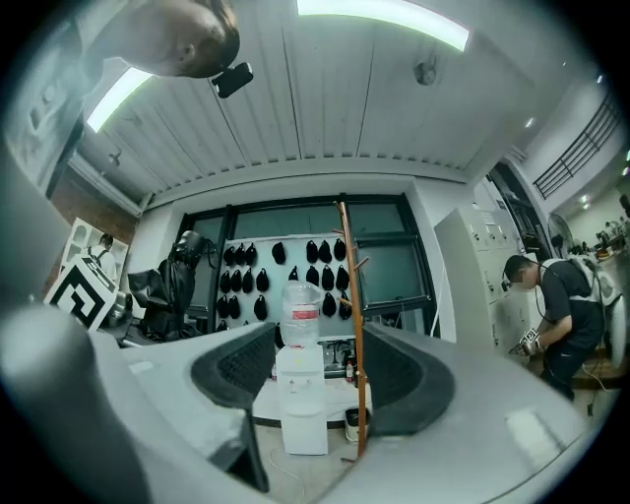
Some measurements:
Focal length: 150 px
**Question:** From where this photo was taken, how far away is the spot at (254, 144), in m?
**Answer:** Approximately 1.43 metres

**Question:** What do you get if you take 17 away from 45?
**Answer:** 28

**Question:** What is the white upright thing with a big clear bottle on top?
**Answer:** It is a water dispenser.

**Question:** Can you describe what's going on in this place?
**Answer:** This is a wide fisheye view of an indoor room with a ribbed pale ceiling, bright lights and a panel of dark items hanging on the far wall. A water dispenser and a wooden stand are near the middle, while a person in dark clothes leans over on the right. Part of another person's head shows at the top left, and the gripper's two pale jaws with dark pads fill the lower part of the view.

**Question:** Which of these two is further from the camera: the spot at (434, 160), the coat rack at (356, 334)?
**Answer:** The spot at (434, 160)

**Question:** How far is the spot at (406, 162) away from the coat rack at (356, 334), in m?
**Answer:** Approximately 2.20 metres

